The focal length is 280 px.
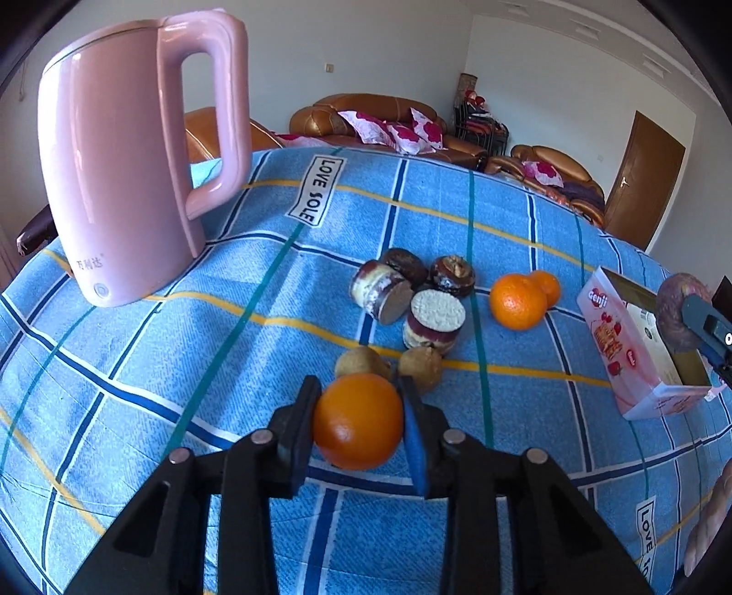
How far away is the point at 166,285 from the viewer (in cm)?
19.0

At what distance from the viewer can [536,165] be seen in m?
2.434

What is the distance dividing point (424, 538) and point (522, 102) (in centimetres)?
452.6

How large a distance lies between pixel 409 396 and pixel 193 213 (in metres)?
0.206

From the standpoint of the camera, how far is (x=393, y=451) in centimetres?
9.7

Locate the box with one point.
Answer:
(613, 338)

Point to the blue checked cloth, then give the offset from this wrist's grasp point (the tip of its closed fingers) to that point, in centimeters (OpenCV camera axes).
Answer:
[182, 357], offset (-9.9, -0.9, 0.5)

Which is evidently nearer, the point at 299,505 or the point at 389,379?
the point at 299,505

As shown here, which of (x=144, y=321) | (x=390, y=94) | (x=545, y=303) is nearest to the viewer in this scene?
(x=144, y=321)

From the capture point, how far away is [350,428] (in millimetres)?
92

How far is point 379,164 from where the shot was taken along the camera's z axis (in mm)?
271

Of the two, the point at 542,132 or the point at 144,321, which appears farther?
the point at 542,132

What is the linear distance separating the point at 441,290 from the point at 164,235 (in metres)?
0.219

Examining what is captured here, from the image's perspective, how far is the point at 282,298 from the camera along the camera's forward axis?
0.180m

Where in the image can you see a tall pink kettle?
(123, 174)

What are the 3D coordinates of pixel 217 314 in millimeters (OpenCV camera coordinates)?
(-88, 1, 161)

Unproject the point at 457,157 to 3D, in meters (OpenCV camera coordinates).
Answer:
(1.009, -1.569, 2.392)

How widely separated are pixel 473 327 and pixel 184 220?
240 millimetres

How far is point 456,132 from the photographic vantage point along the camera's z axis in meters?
3.163

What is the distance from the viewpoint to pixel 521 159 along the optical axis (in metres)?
2.706
